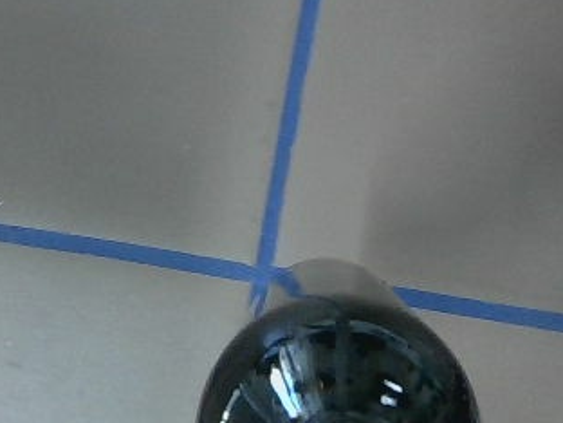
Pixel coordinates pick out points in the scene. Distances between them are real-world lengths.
distance pixel 136,206 and pixel 165,396 -> 0.108 metres.
Quick one: depth of pixel 403,37? -> 0.447 metres.
what depth is pixel 174,140 at -> 0.460 metres.
How far back from the lens is pixel 165,396? -> 0.470 metres.
Where along the depth axis is pixel 136,206, counting from the camera? -> 0.464 metres.
Pixel 125,116 is how far from the camera? -> 0.461 metres.
What depth would a depth sensor at the camera report for pixel 538,299? -> 0.452 metres.
camera to pixel 73,167 distance pls -> 0.465 metres.
